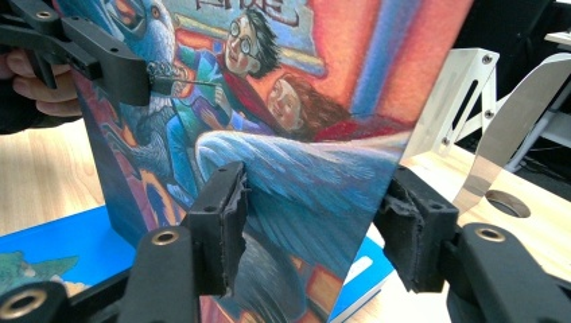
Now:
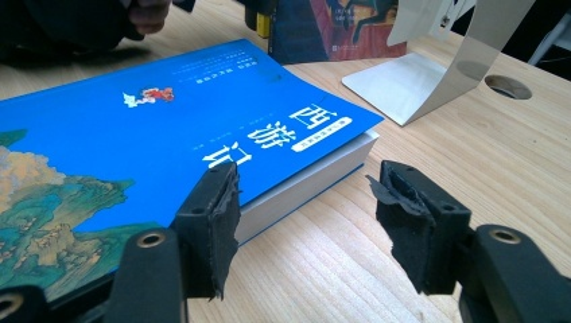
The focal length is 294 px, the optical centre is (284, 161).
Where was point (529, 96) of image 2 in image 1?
[528, 213]
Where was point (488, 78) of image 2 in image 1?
[488, 193]
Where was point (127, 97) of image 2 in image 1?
hidden
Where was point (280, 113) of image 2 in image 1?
hidden
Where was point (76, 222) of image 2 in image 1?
out of view
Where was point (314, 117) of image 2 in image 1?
hidden
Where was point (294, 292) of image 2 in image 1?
out of view
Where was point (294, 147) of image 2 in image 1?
hidden
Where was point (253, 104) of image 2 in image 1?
hidden
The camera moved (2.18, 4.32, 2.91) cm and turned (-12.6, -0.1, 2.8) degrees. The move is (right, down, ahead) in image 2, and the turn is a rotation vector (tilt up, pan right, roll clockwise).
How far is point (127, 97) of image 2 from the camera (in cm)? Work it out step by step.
In image 1: hidden, so can't triangulate
Depth ≈ 20.6 cm
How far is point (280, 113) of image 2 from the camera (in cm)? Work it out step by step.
In image 1: hidden, so can't triangulate
Depth ≈ 20.1 cm
